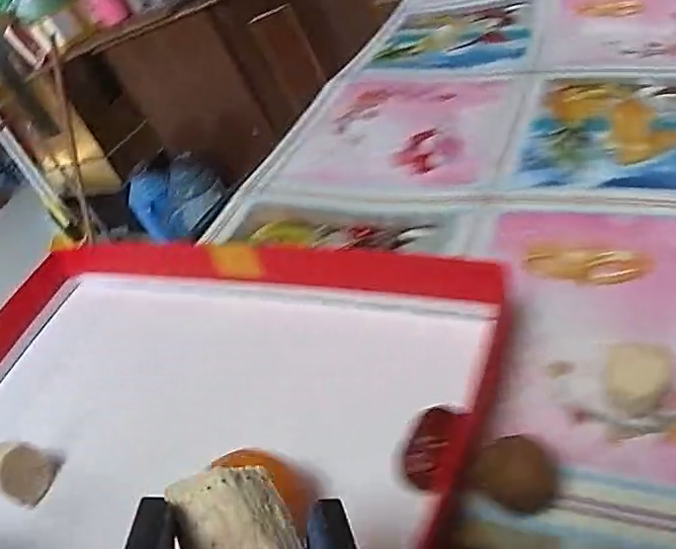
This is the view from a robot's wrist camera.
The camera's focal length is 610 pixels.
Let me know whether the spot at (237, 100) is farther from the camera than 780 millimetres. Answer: Yes.
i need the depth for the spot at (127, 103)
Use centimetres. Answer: That's 206.4 centimetres.
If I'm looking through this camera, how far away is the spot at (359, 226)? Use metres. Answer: About 0.317 metres from the camera.
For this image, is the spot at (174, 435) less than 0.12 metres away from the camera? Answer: No.
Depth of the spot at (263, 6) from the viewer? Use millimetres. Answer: Depth: 1374 millimetres.
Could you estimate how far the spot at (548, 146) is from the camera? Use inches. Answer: The depth is 12.4 inches.
